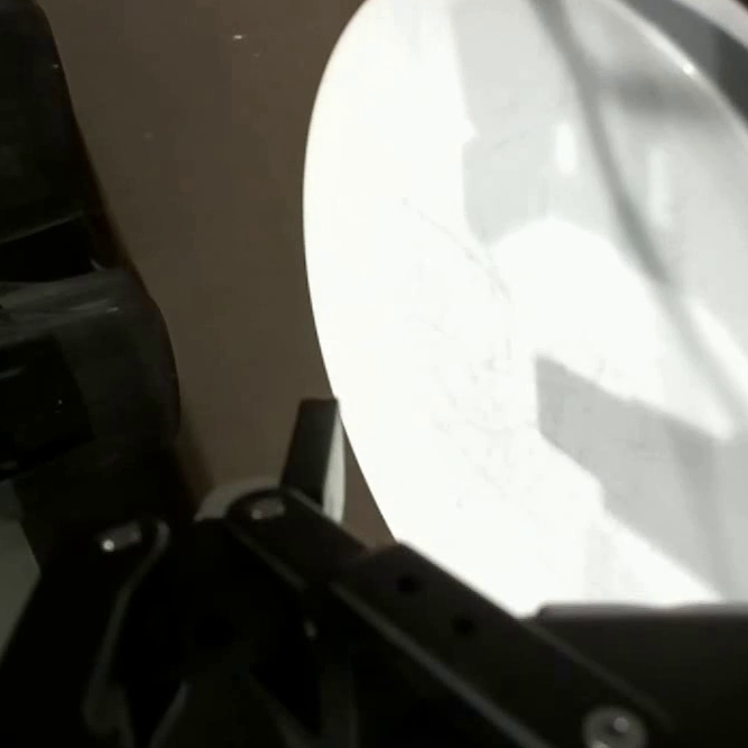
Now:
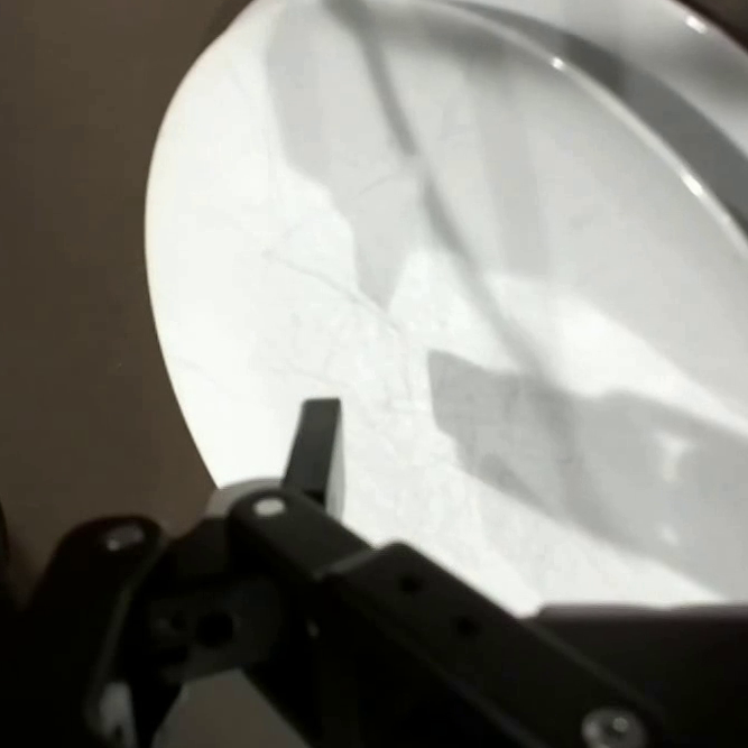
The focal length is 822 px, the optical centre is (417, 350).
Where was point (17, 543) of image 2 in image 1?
[187, 415]
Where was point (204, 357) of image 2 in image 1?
[341, 279]
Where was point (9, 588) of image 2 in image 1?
[176, 451]
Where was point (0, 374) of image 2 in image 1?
[191, 263]
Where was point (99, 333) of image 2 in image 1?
[268, 242]
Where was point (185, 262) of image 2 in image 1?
[335, 190]
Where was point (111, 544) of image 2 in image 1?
on the gripper
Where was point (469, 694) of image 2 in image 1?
on the gripper
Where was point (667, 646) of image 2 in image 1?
on the gripper
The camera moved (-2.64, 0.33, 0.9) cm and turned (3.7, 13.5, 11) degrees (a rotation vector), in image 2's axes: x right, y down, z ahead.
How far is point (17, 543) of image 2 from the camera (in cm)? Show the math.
Same point in image 1: (187, 415)
Lens distortion: small
With the camera's turn undone = (187, 415) rotated by (-3.7, -13.5, -11) degrees = (-19, 546)
Shift in x = -19 - 17 = -36 px
Pixels from centre = -19 - 417 = -436 px
Depth = (focal length * move right - pixels from centre * move ahead) / shift = (822 * (-2.64) - (-436) * 0.9) / (-36) = (-2170.08 - (-392.4)) / (-36) = -1777.68 / (-36) = 49.4 cm
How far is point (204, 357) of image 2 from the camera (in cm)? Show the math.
Same point in image 1: (341, 279)
Lens distortion: small
With the camera's turn undone = (341, 279) rotated by (-3.7, -13.5, -11) degrees = (131, 366)
Shift in x = 131 - 204 = -73 px
Pixels from centre = 131 - 417 = -286 px
Depth = (focal length * move right - pixels from centre * move ahead) / shift = (822 * (-2.64) - (-286) * 0.9) / (-73) = (-2170.08 - (-257.4)) / (-73) = -1912.68 / (-73) = 26.2 cm
